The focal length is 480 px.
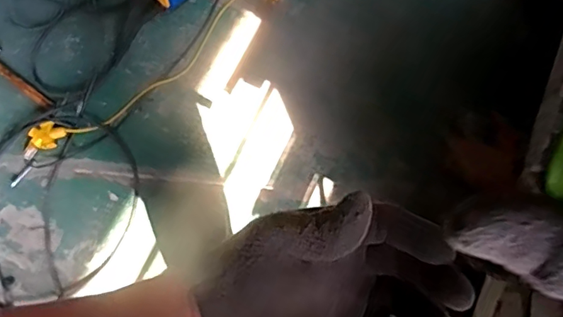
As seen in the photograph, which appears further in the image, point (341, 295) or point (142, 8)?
point (142, 8)

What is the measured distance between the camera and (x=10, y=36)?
60.65 inches

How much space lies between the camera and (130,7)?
1.606 m

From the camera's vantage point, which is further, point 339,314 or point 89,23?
point 89,23

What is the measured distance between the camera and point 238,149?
1.521 m

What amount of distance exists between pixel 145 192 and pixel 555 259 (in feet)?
4.625

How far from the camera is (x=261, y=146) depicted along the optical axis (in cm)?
151.7

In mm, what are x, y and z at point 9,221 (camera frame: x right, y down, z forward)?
(-822, 187, 1435)

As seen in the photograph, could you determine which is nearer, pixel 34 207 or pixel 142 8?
pixel 34 207

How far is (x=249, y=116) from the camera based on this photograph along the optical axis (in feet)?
5.113

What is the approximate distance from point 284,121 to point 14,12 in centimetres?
99.1

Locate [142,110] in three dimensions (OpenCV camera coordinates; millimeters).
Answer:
(-456, -157, 1531)

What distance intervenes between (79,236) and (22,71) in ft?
1.890

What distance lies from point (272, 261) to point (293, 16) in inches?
57.77

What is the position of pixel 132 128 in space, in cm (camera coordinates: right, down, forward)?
(-48.2, -9.9, 152.1)

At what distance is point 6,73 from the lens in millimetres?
1512

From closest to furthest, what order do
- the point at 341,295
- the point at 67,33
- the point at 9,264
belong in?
1. the point at 341,295
2. the point at 9,264
3. the point at 67,33

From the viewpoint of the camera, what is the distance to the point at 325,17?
165.1 centimetres

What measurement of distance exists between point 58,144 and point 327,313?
1.357m

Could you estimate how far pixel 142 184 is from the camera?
1.473m

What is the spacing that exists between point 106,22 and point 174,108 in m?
0.406

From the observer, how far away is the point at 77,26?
1585 millimetres

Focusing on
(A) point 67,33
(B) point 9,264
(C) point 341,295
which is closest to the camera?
(C) point 341,295
